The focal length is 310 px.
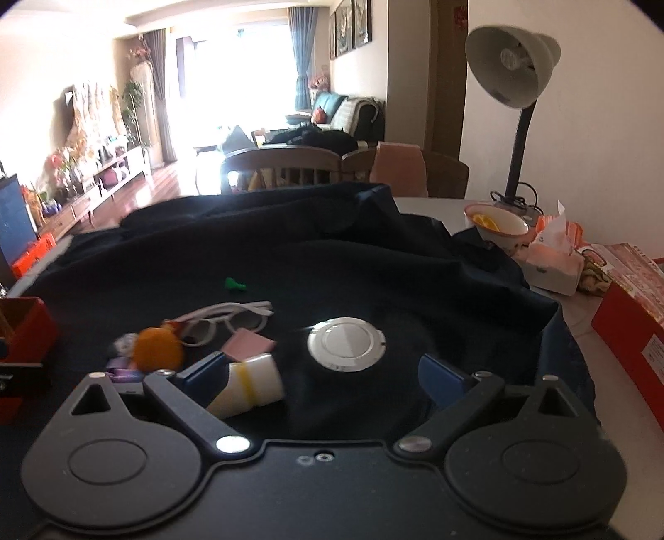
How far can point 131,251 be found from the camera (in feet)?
1.406

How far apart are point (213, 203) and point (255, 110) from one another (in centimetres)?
439.2

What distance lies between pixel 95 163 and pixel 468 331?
3929 mm

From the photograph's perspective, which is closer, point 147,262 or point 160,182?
point 147,262

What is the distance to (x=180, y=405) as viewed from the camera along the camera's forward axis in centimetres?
6.8

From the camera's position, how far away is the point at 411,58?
5.214 ft

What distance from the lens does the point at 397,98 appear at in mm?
1767

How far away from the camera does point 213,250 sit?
1.498 ft

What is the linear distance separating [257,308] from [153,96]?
15.903 feet

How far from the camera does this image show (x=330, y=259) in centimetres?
43.1

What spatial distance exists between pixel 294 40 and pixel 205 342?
189.73 inches

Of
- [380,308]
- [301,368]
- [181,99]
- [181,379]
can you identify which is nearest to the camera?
[181,379]

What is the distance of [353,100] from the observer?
1.859 m

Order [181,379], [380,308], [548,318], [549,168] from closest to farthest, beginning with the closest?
1. [181,379]
2. [548,318]
3. [380,308]
4. [549,168]

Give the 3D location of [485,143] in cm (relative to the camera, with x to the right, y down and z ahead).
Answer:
(56.2, -49.7, 89.4)

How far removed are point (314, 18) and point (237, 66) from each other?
1.367m

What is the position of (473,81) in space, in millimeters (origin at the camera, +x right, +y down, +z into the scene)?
(545, -747, 854)

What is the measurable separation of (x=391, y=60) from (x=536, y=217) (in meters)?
1.709

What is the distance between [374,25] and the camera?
66.12 inches

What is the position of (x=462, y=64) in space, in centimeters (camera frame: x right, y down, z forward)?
(98.5, -157.7, 162.9)

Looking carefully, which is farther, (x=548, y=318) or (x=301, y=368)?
(x=301, y=368)

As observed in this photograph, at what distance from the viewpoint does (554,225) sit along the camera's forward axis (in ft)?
1.187

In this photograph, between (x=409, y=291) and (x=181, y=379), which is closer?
(x=181, y=379)
